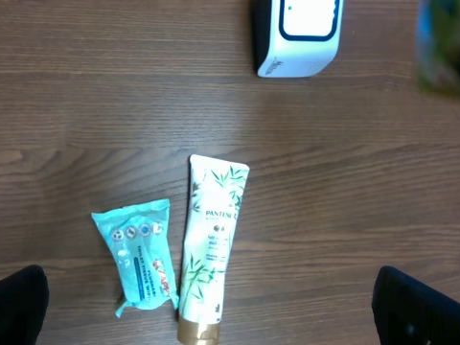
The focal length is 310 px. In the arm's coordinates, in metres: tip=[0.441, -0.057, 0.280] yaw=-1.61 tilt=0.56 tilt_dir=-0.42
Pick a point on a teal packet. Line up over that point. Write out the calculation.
Teal packet: pixel (132, 225)
Going straight down, the gripper lands at: (151, 216)
Error right in the picture ≈ -0.021 m
Error up in the picture ≈ -0.010 m
Picture right, in the arm's axes = (cos(yaw), sin(yaw)) = (cos(-1.61), sin(-1.61)) = (-0.039, -0.999)
Picture up, in the arm's axes = (-sin(yaw), cos(yaw)) = (0.999, -0.039)
Move = error right × picture right + error up × picture up = -0.021 × (-0.039, -0.999) + (-0.010) × (0.999, -0.039) = (-0.009, 0.021) m
Target = tip + move = (0.441, -0.057) + (-0.009, 0.021) = (0.432, -0.036) m
Distance to move = √((-0.009)² + 0.021²) = 0.023 m
Lined up before moving (within 0.02 m)? 0.023 ≥ 0.02, so no
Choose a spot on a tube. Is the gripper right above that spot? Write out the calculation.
Tube: pixel (218, 175)
Going straight down, the gripper lands at: (151, 216)
Error right in the picture ≈ 0.077 m
Error up in the picture ≈ 0.047 m
Picture right, in the arm's axes = (cos(yaw), sin(yaw)) = (cos(-1.61), sin(-1.61)) = (-0.039, -0.999)
Picture up, in the arm's axes = (-sin(yaw), cos(yaw)) = (0.999, -0.039)
Move = error right × picture right + error up × picture up = 0.077 × (-0.039, -0.999) + 0.047 × (0.999, -0.039) = (0.044, -0.079) m
Target = tip + move = (0.441, -0.057) + (0.044, -0.079) = (0.485, -0.136) m
Distance to move = √(0.044² + (-0.079)²) = 0.090 m
Lined up (within 0.02 m)? 0.090 ≥ 0.02, so no
